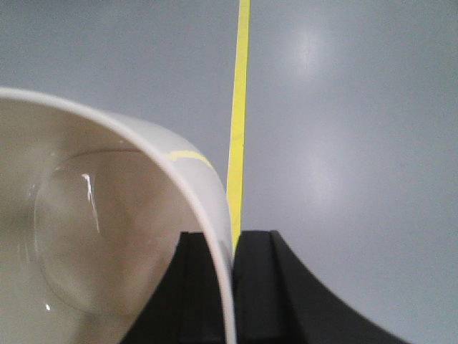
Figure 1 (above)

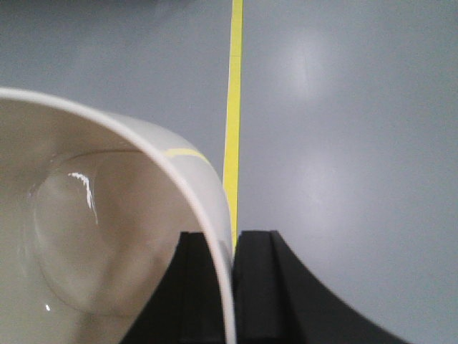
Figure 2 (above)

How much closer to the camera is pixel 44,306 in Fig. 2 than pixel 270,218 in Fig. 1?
973mm.
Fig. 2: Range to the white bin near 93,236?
197mm.
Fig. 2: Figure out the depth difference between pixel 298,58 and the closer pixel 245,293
1614mm.
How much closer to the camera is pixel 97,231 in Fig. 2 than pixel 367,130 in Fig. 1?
1179mm.
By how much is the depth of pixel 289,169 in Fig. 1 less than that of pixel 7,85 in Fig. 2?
404mm.
